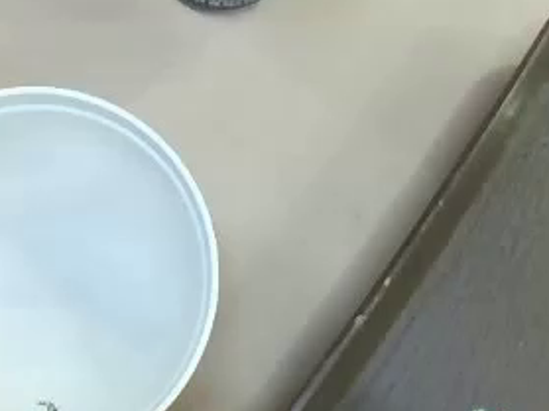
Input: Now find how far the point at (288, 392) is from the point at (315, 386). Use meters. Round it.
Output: Somewhere around 0.03 meters.
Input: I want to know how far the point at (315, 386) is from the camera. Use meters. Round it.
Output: I'd say 0.22 meters.
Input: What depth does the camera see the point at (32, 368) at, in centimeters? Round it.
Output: The depth is 23 centimeters.
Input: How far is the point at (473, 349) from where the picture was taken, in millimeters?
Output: That's 256 millimeters.
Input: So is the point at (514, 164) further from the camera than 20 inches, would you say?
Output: no
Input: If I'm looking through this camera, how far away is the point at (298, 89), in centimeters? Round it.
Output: It's 27 centimeters away.
